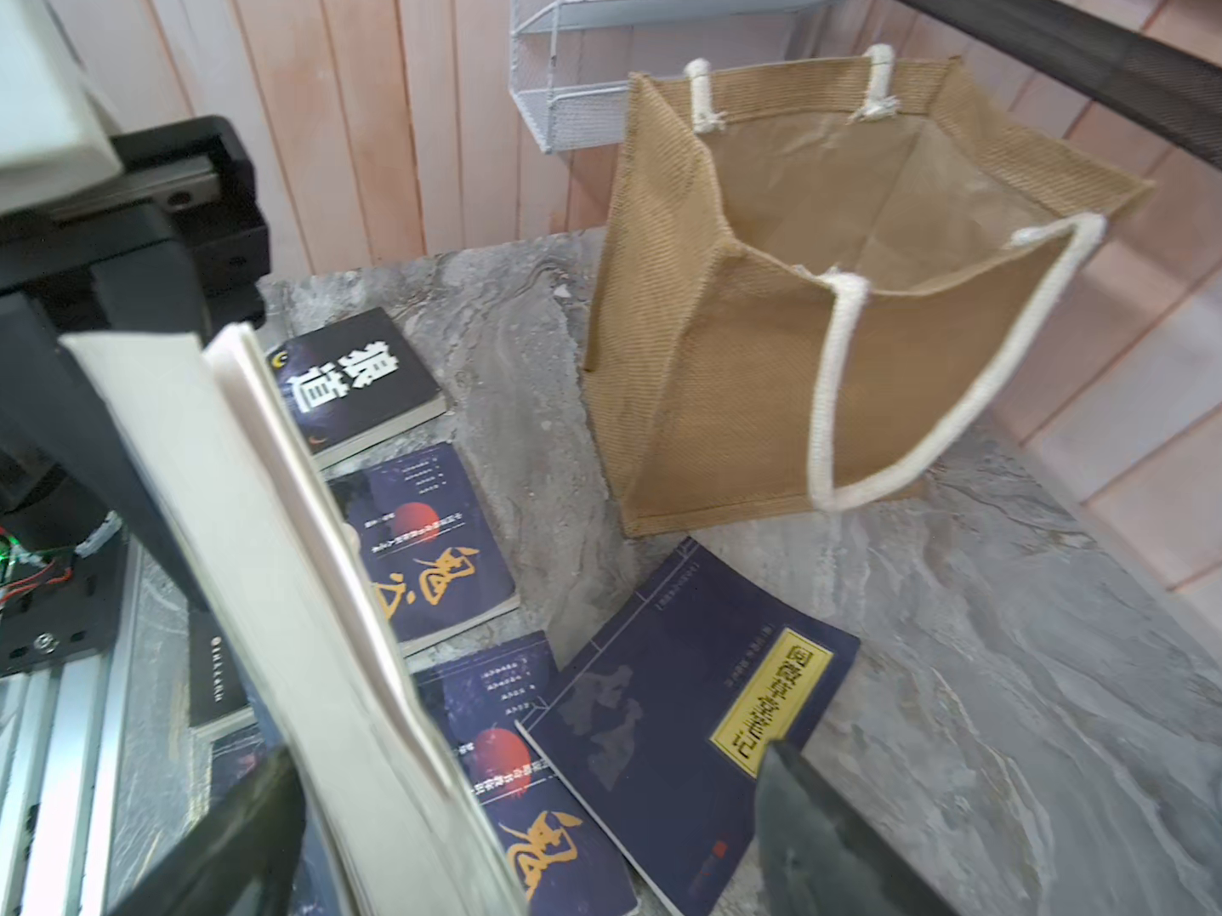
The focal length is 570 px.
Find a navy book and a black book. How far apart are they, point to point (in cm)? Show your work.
Navy book: at (711, 673), depth ≈ 36.3 cm
Black book: at (359, 389), depth ≈ 50.8 cm
Offset in the image plane ≈ 32.4 cm
Depth offset = 50.8 − 36.3 = 14.5 cm
Distance = √(offset in the image plane² + depth offset²) = √(32.4² + 14.5²) = 35.5 cm
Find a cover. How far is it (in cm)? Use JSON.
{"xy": [410, 506], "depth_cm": 43.9}
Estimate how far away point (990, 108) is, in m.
0.355
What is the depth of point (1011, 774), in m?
0.348
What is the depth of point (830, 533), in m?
0.447
